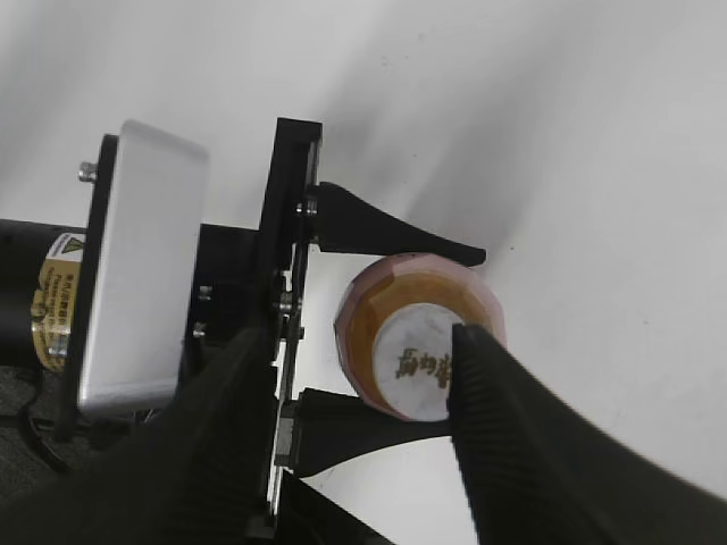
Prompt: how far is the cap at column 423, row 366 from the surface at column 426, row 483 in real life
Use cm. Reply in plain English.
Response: Estimated: 25.5 centimeters.

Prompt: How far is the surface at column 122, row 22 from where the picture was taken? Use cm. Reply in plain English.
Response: Somewhere near 36.3 centimeters.

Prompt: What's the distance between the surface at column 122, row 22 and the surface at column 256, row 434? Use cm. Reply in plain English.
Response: 34.4 centimeters or so.

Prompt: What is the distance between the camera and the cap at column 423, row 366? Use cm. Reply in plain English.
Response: 14.2 centimeters, roughly.

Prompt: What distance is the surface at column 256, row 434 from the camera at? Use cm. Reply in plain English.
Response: 10.7 centimeters, roughly.

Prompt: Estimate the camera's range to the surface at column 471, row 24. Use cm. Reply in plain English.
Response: Somewhere near 34.6 centimeters.

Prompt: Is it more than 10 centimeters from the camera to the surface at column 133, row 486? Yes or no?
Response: No.

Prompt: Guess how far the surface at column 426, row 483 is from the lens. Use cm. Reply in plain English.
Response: I'd estimate 36.5 centimeters.

